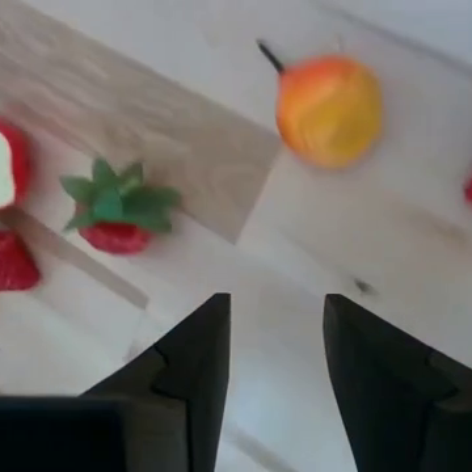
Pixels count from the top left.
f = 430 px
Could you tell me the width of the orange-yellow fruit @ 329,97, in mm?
29
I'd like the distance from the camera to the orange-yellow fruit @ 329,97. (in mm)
116
